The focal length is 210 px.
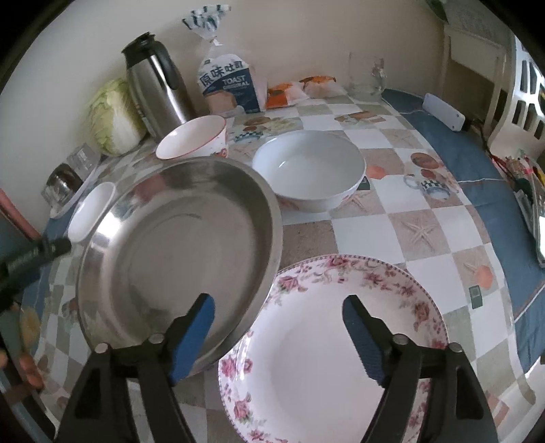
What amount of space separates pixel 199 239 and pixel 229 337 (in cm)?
11.5

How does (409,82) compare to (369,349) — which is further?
(409,82)

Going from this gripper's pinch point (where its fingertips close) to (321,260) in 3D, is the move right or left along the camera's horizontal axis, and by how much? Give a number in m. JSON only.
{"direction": "right", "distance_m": 0.035}

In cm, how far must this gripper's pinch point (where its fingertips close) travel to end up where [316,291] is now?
5.6

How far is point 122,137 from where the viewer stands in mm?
369

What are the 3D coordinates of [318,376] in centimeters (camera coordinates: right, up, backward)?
(3.4, -10.9, -14.0)

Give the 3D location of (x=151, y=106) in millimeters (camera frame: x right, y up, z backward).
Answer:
(-276, 294, -330)

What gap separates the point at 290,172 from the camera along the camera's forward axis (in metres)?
0.228

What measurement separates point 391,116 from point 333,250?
0.345 m

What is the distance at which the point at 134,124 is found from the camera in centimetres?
37.5

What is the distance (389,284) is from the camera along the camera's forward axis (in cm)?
15.6

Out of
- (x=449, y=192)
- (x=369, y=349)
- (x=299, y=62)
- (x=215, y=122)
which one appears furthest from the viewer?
(x=299, y=62)

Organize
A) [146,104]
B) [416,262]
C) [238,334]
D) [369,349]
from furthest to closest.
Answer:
[146,104] → [416,262] → [238,334] → [369,349]

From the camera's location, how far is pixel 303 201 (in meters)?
0.170

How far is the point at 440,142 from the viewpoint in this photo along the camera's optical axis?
0.271 meters

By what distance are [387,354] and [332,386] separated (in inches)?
4.09

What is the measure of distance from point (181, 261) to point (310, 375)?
6.14 inches

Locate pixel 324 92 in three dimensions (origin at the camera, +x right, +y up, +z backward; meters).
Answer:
(0.111, 0.339, -0.384)

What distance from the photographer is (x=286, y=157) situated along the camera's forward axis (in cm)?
23.2

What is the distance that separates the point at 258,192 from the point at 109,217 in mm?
196

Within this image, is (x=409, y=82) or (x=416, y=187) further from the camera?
(x=409, y=82)

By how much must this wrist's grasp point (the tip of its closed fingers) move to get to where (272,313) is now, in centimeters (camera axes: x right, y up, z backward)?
(-0.4, -2.4, -3.8)

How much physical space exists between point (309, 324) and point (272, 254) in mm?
72

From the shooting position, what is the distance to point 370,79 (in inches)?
13.25

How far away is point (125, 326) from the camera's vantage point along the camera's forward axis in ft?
0.494

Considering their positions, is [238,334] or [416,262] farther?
[416,262]

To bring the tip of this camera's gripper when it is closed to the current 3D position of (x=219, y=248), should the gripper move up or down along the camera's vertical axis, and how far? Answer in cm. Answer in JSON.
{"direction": "up", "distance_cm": 2.9}
